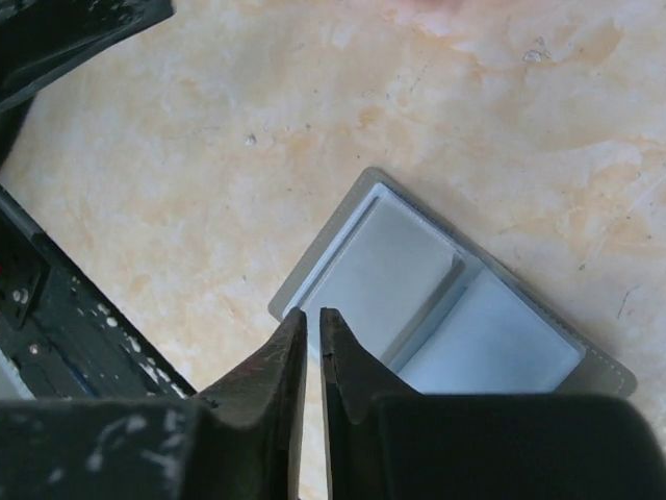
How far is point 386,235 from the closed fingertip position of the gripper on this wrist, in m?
0.091

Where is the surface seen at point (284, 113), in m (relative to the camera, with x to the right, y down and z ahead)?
(-0.030, -0.086, 0.282)

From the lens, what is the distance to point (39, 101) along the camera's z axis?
0.431 meters

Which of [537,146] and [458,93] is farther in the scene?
[458,93]

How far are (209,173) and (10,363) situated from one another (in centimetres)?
28.3

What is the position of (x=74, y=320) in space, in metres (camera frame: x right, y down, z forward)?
(-0.218, 0.059, 0.373)

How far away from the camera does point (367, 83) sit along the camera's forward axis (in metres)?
0.255

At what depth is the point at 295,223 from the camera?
0.273m

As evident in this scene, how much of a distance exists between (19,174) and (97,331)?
0.671 ft

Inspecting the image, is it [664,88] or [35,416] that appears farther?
[664,88]

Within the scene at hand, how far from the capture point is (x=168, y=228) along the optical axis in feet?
1.074

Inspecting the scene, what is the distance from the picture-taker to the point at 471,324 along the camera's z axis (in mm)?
198

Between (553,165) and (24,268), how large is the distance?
17.13 inches

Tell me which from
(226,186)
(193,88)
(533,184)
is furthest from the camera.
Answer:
(193,88)

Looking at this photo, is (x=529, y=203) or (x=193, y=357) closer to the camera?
(x=529, y=203)

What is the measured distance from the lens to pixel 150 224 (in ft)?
1.109

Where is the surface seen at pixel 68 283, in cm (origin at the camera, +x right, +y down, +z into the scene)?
(-22.8, 2.9, 38.2)

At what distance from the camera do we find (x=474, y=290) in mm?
202

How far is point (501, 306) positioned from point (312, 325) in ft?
0.329

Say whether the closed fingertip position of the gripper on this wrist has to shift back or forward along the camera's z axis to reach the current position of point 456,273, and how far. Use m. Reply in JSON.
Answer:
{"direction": "forward", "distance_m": 0.061}

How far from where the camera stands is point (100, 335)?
0.356m

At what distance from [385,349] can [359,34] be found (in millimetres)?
178

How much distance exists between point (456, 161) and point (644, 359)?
119mm

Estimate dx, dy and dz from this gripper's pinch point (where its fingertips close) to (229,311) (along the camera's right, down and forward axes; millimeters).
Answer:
(-62, 19, 145)

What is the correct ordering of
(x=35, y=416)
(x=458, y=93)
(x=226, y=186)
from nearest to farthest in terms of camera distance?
(x=35, y=416) → (x=458, y=93) → (x=226, y=186)

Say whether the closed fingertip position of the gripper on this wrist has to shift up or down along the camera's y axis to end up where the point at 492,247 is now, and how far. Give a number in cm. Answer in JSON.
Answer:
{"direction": "up", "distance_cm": 2.3}

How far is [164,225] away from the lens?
0.329 m
